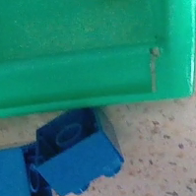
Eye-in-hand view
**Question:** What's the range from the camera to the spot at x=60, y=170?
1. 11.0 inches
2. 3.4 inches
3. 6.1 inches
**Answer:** 3

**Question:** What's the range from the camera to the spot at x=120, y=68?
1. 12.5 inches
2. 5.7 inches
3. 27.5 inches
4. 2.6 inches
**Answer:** 2

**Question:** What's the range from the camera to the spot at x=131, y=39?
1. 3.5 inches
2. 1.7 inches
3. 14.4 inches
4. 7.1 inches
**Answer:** 4

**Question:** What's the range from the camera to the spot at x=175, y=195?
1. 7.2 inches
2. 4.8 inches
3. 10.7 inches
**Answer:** 1

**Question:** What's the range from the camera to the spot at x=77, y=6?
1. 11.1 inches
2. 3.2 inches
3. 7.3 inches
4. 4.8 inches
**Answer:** 3

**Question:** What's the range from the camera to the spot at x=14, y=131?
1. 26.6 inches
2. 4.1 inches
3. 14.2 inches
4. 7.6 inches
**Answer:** 4

